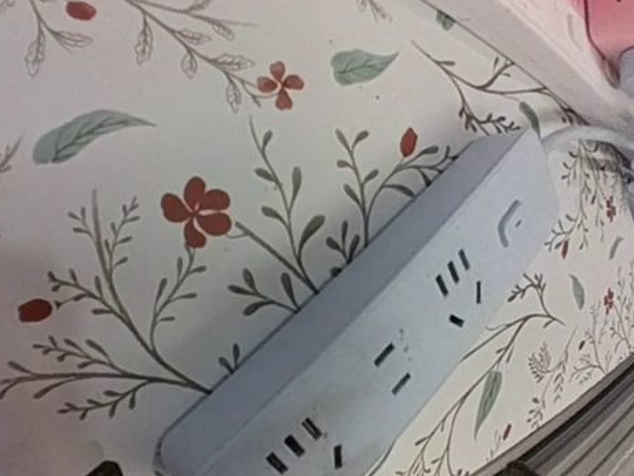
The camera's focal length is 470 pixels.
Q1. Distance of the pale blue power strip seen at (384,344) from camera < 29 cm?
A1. yes

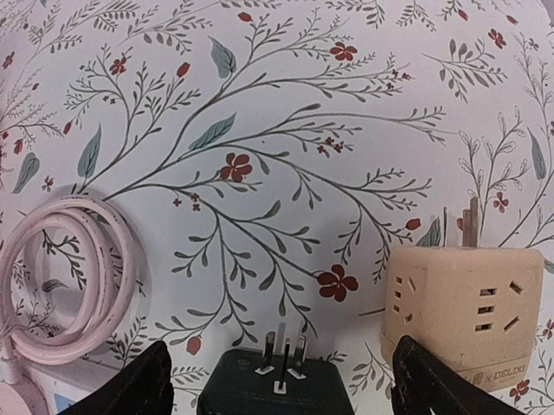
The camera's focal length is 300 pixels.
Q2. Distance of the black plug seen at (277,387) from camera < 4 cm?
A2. no

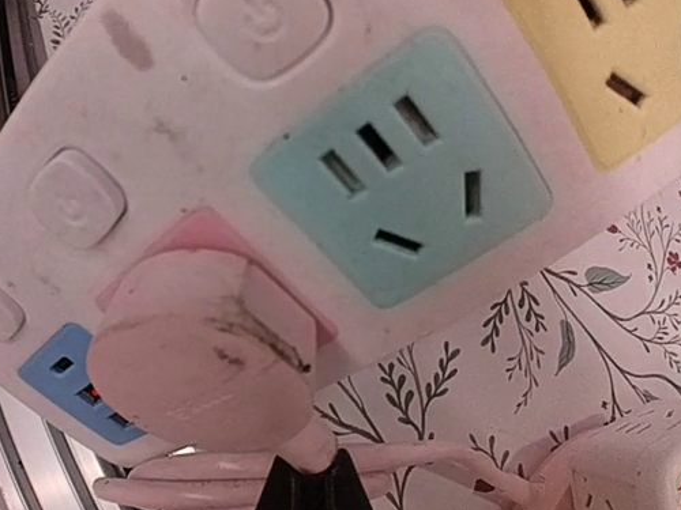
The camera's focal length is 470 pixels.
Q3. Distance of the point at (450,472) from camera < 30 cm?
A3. yes

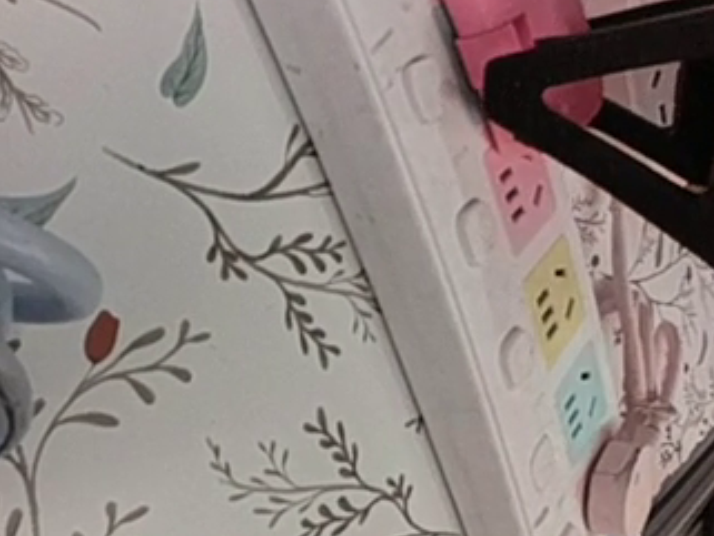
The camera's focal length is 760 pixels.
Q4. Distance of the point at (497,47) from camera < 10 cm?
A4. no

